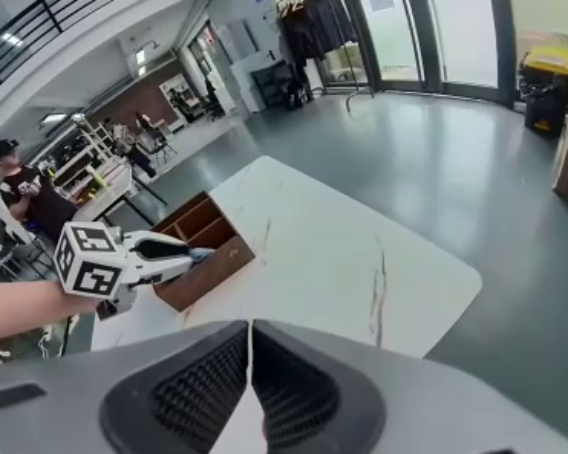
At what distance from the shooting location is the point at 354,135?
7.110 ft

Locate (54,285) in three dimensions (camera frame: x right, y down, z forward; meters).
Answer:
(-0.325, 0.091, 0.235)

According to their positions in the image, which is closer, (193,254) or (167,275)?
(167,275)

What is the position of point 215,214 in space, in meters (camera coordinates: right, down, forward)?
(-0.152, -0.027, 0.494)

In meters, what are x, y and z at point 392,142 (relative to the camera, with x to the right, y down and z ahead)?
(0.952, -0.711, 1.859)

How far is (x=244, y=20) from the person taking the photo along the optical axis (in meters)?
3.025

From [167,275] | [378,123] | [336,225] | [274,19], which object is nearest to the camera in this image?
[167,275]

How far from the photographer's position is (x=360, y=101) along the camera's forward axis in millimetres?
2628

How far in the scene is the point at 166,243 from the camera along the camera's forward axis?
364 millimetres

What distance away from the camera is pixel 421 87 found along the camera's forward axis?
2154mm

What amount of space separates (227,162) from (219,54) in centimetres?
259.8

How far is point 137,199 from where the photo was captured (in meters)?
3.231

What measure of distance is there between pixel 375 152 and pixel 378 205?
63.8cm

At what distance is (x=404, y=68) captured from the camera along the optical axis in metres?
2.159

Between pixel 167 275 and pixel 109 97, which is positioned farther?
pixel 109 97

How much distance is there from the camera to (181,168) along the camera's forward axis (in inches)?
140.66

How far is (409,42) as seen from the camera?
74.20 inches

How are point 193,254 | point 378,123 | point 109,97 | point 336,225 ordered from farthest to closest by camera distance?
point 109,97
point 378,123
point 336,225
point 193,254

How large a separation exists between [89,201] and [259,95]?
329.1 cm

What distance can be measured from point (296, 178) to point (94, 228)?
0.467 metres

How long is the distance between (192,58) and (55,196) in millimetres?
4823

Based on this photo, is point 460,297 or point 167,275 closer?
point 460,297

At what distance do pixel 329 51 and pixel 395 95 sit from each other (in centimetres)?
93.1
